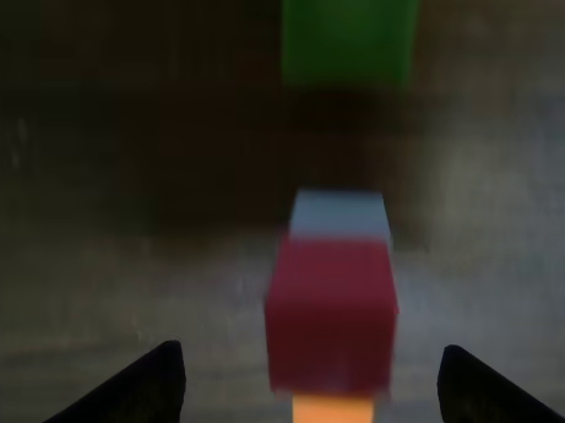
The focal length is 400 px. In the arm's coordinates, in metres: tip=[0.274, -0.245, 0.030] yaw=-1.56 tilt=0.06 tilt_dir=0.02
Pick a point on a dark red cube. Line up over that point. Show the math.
Dark red cube: at (330, 321)
Spot straight below the gripper: (307, 368)
Error right in the image ≈ 0.005 m
Error up in the image ≈ 0.023 m
Image right, in the arm's axes = (cos(yaw), sin(yaw)) = (cos(-1.56), sin(-1.56)) = (0.011, -1.000)
Image up, in the arm's axes = (-sin(yaw), cos(yaw)) = (1.000, 0.011)
Move = error right * image right + error up * image up = 0.005 * (0.011, -1.000) + 0.023 * (1.000, 0.011) = (0.023, -0.005) m
New position = tip + move = (0.274, -0.245) + (0.023, -0.005) = (0.297, -0.250) m
Distance to move = sqrt(0.023^2 + (-0.005)^2) = 0.024 m
Lined up to begin with (within 0.02 m)? 0.024 >= 0.02, so no
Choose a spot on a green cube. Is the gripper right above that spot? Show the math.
Green cube: at (348, 43)
Spot straight below the gripper: (307, 368)
Error right in the image ≈ 0.009 m
Error up in the image ≈ 0.072 m
Image right, in the arm's axes = (cos(yaw), sin(yaw)) = (cos(-1.56), sin(-1.56)) = (0.011, -1.000)
Image up, in the arm's axes = (-sin(yaw), cos(yaw)) = (1.000, 0.011)
Move = error right * image right + error up * image up = 0.009 * (0.011, -1.000) + 0.072 * (1.000, 0.011) = (0.072, -0.008) m
New position = tip + move = (0.274, -0.245) + (0.072, -0.008) = (0.346, -0.253) m
Distance to move = sqrt(0.072^2 + (-0.008)^2) = 0.072 m
Lined up (within 0.02 m)? 0.072 >= 0.02, so no
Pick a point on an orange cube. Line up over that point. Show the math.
Orange cube: at (333, 421)
Spot straight below the gripper: (307, 368)
Error right in the image ≈ 0.007 m
Error up in the image ≈ -0.034 m
Image right, in the arm's axes = (cos(yaw), sin(yaw)) = (cos(-1.56), sin(-1.56)) = (0.011, -1.000)
Image up, in the arm's axes = (-sin(yaw), cos(yaw)) = (1.000, 0.011)
Move = error right * image right + error up * image up = 0.007 * (0.011, -1.000) + (-0.034) * (1.000, 0.011) = (-0.034, -0.007) m
New position = tip + move = (0.274, -0.245) + (-0.034, -0.007) = (0.240, -0.252) m
Distance to move = sqrt((-0.034)^2 + (-0.007)^2) = 0.035 m
Lined up to begin with (within 0.02 m)? 0.035 >= 0.02, so no
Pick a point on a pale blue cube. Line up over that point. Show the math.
Pale blue cube: at (340, 217)
Spot straight below the gripper: (307, 368)
Error right in the image ≈ 0.007 m
Error up in the image ≈ 0.029 m
Image right, in the arm's axes = (cos(yaw), sin(yaw)) = (cos(-1.56), sin(-1.56)) = (0.011, -1.000)
Image up, in the arm's axes = (-sin(yaw), cos(yaw)) = (1.000, 0.011)
Move = error right * image right + error up * image up = 0.007 * (0.011, -1.000) + 0.029 * (1.000, 0.011) = (0.029, -0.007) m
New position = tip + move = (0.274, -0.245) + (0.029, -0.007) = (0.303, -0.252) m
Distance to move = sqrt(0.029^2 + (-0.007)^2) = 0.030 m
Lined up to begin with (within 0.02 m)? 0.030 >= 0.02, so no
